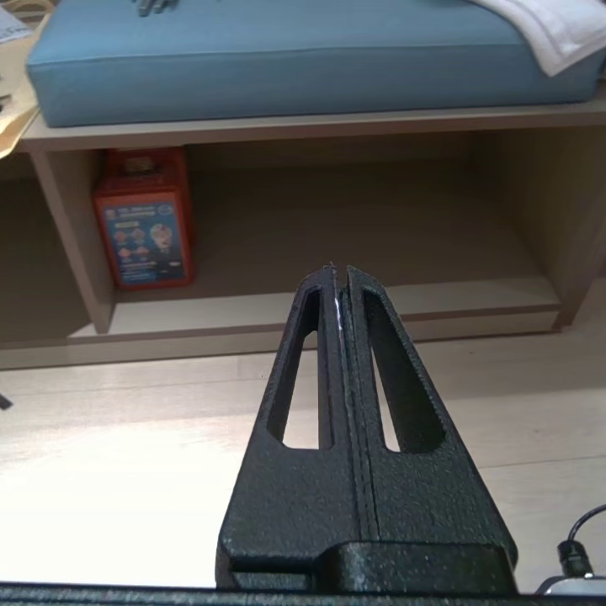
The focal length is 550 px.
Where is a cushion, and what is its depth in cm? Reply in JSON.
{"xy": [297, 50], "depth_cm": 64.2}
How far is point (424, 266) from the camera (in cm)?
101.9
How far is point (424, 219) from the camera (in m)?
1.117
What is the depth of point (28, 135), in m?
0.655
